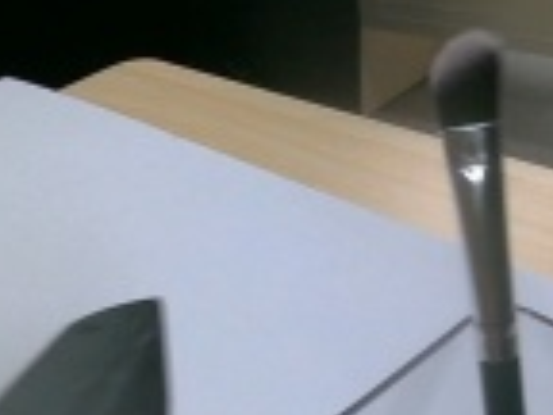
> Which sits closer to the camera, the point at (x=451, y=274) or the brush near (x=493, y=343), in this frame?
The brush near (x=493, y=343) is nearer.
> Could you estimate how much farther the point at (x=201, y=44) is from the camera than the point at (x=432, y=355) (mm)?
Looks like 1000 mm.
> i need the depth for the point at (x=236, y=13)
Answer in mm.
It's about 1169 mm away.
